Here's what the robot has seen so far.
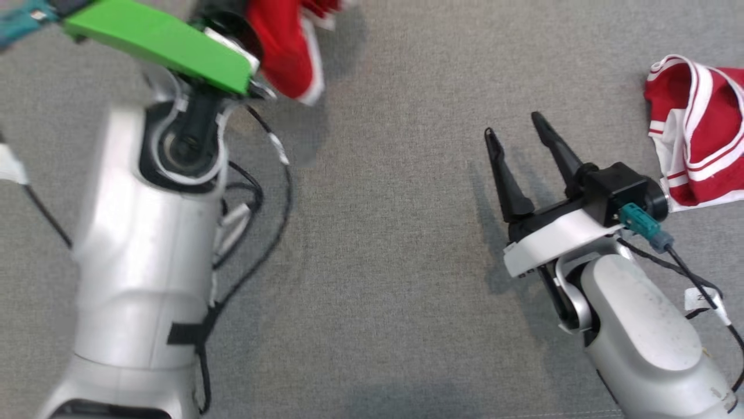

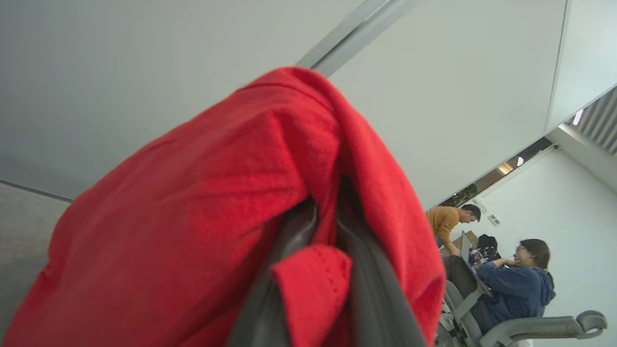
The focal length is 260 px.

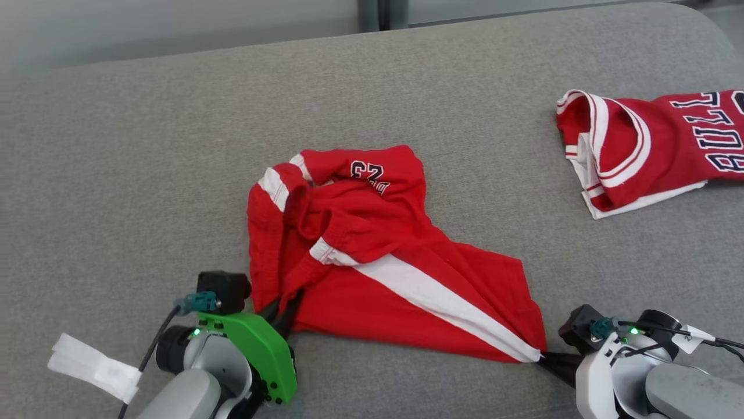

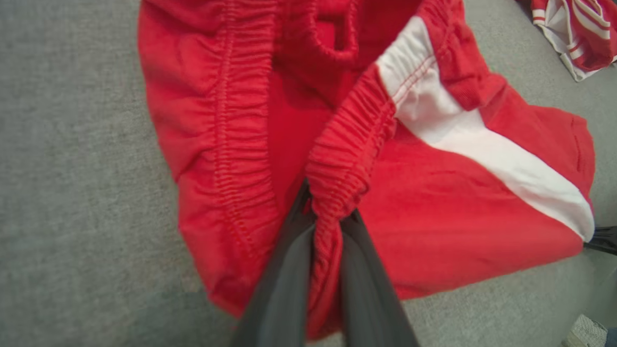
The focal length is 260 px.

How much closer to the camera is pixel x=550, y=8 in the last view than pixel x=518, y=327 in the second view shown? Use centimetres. 106.1
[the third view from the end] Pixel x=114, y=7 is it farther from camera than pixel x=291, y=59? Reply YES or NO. NO
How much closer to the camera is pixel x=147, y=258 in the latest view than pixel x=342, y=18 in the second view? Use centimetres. 36.1
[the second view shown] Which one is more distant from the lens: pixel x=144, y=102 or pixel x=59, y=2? pixel x=144, y=102
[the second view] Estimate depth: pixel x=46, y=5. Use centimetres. 28.8
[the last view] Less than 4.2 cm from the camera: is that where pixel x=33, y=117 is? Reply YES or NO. NO
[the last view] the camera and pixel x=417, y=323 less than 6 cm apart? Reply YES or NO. NO
